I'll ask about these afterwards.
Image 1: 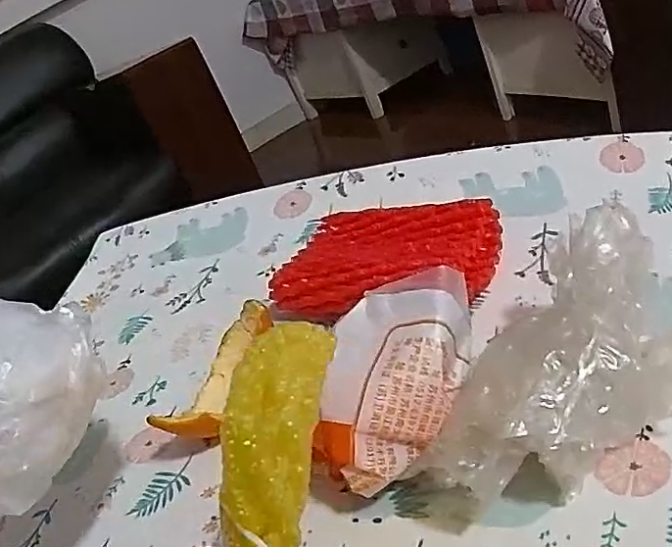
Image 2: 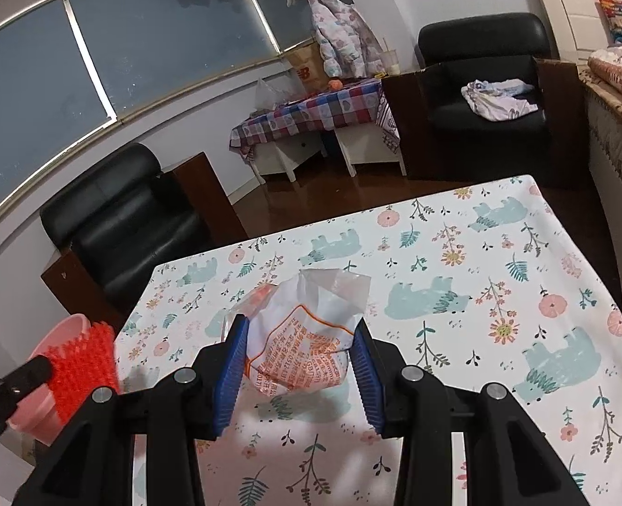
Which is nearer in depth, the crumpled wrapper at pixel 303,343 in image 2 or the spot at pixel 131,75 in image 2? The crumpled wrapper at pixel 303,343 in image 2 is closer.
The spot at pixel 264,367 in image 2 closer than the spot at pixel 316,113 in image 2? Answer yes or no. Yes
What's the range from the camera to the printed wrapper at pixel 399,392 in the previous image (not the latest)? Roughly 15.6 centimetres from the viewpoint.
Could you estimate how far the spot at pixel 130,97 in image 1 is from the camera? Depth: 117.5 centimetres.
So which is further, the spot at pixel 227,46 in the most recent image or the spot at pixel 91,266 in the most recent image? Looks like the spot at pixel 227,46 in the most recent image.
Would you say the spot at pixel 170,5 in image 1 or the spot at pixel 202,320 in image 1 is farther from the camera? The spot at pixel 170,5 in image 1 sits farther back.
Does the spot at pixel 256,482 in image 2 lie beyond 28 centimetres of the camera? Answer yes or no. No
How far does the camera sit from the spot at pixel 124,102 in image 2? The depth is 138.7 centimetres.
